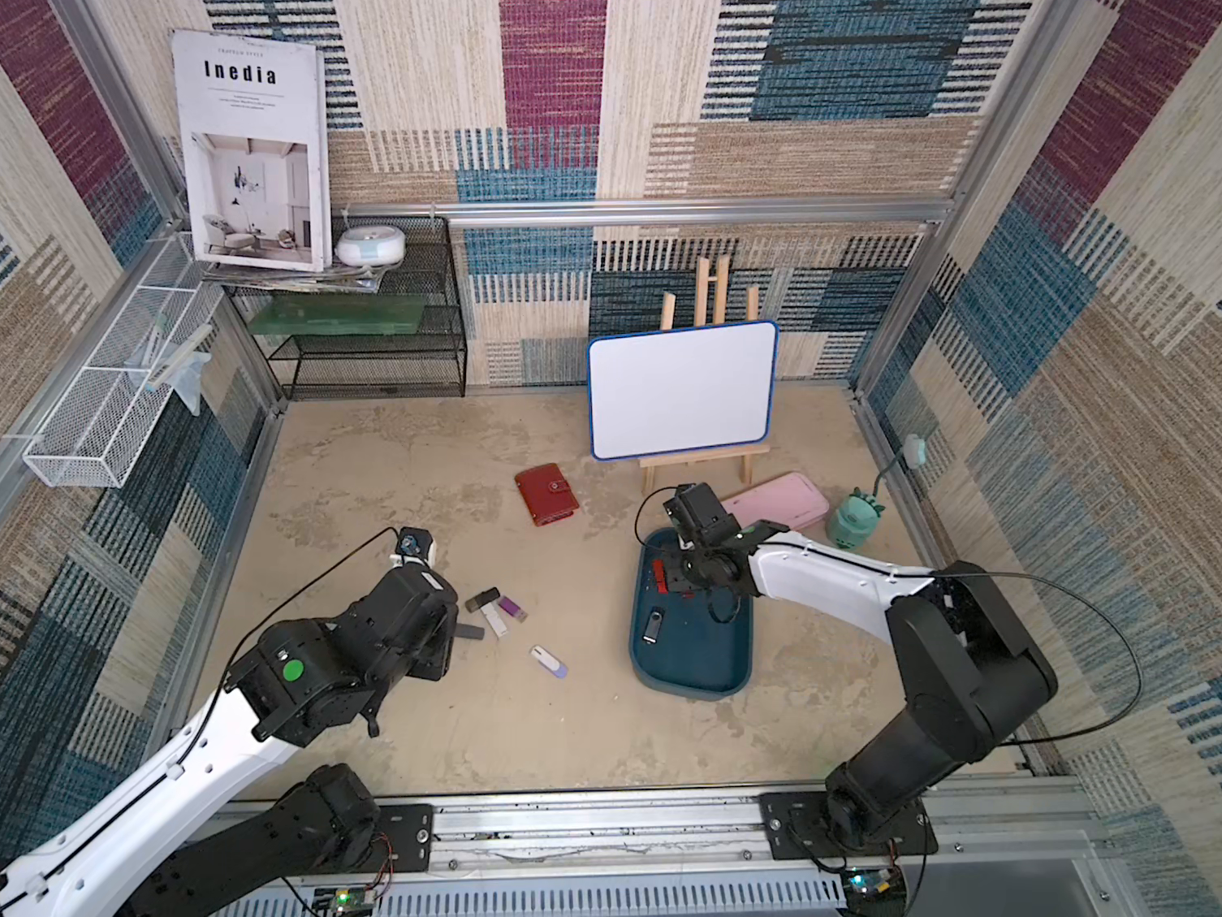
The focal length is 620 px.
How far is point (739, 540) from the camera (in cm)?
70.0
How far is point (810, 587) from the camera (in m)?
0.590
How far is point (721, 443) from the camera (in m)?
1.044
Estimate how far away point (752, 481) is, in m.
1.082
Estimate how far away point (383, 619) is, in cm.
50.7
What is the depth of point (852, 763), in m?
0.652
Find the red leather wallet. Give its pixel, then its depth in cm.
(550, 500), 105.8 cm
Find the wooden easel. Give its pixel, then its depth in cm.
(646, 466), 103.7 cm
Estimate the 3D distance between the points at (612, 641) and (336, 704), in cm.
52.4
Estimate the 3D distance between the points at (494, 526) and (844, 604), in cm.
60.3
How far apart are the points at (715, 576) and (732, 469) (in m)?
0.439
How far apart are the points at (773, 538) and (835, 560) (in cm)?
9.3
